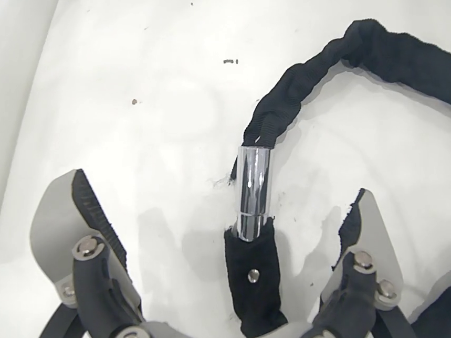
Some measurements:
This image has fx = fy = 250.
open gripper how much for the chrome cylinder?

approx. 0.6 in

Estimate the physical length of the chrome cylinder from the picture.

approx. 1.9 in

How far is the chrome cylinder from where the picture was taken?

approx. 4.9 in

